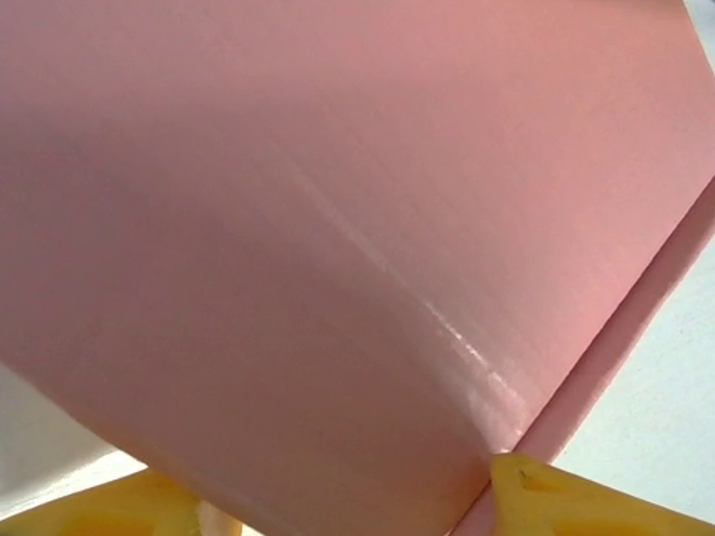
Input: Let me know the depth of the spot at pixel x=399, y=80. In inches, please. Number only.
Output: 3.4
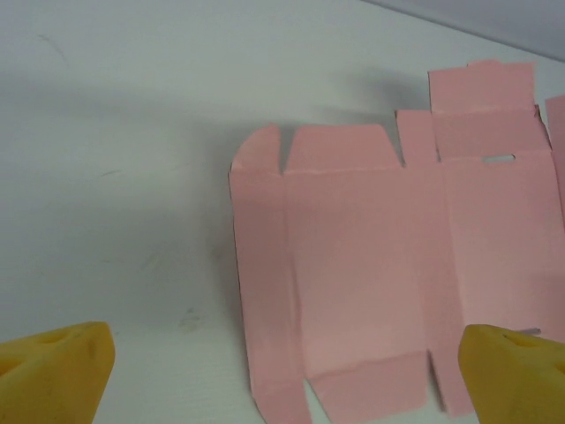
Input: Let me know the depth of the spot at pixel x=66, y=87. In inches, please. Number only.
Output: 10.9
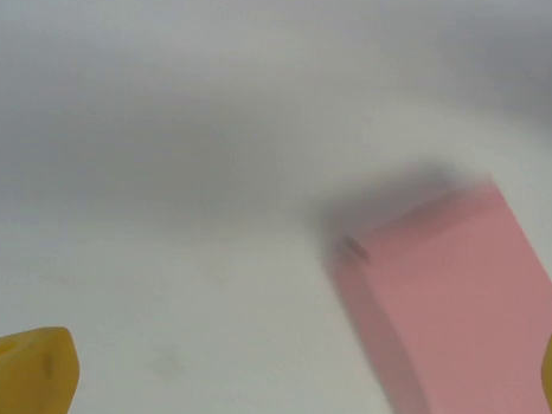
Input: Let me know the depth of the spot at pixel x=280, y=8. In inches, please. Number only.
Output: 12.6
